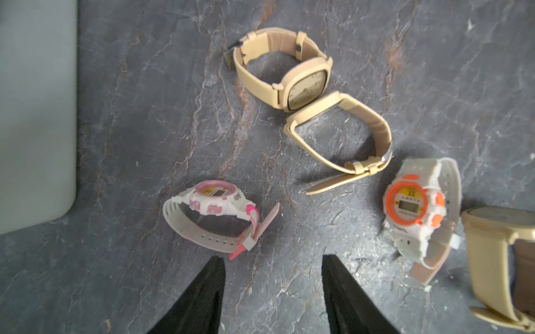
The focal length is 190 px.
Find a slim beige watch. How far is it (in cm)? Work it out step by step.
Pixel: (357, 169)
Edges: (324, 96), (355, 180)
Apparent size = sqrt((355 - 324)**2 + (180 - 96)**2) = 90 px
True size ~ 5.4 cm
Depth = focal length * true size / apparent size = 190 * 5.4 / 90 = 11.4 cm
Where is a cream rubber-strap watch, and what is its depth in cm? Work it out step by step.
Pixel: (301, 86)
Edges: (252, 94), (307, 37)
Apparent size = sqrt((307 - 252)**2 + (94 - 37)**2) = 79 px
True size ~ 5.0 cm
Depth = focal length * true size / apparent size = 190 * 5.0 / 79 = 12.0 cm
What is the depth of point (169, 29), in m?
0.148
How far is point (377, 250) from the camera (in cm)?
13.3
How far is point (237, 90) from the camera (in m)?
0.143
